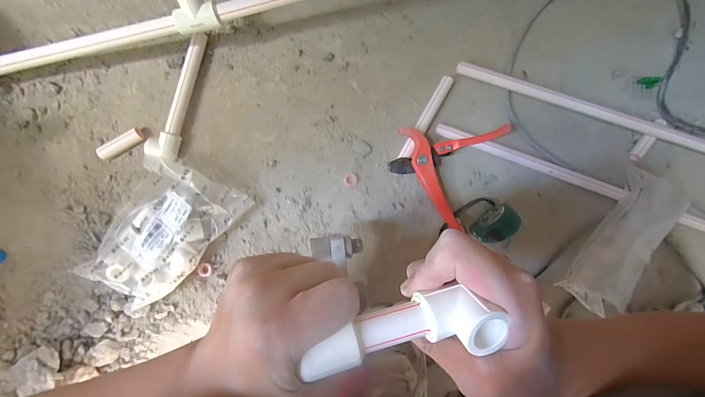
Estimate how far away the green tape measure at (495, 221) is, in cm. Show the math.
Edges: (479, 241), (513, 209)
True size ≈ 7.6 cm
Apparent size = √((513 − 479)² + (241 − 209)²) = 47 px
Focal length ≈ 310 px
Distance from the camera = focal length × true size ÷ apparent size = 310 × 7.6 ÷ 47 = 50.1 cm
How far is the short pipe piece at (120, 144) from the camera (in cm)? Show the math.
Edges: (97, 156), (144, 131)
True size ≈ 8.1 cm
Apparent size = √((144 − 97)² + (156 − 131)²) = 53 px
Distance from the camera = focal length × true size ÷ apparent size = 310 × 8.1 ÷ 53 = 47.4 cm
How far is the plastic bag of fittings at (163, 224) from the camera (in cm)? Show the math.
Edges: (209, 179), (126, 308)
True size ≈ 22.5 cm
Apparent size = √((209 − 126)² + (308 − 179)²) = 153 px
Distance from the camera = focal length × true size ÷ apparent size = 310 × 22.5 ÷ 153 = 45.6 cm
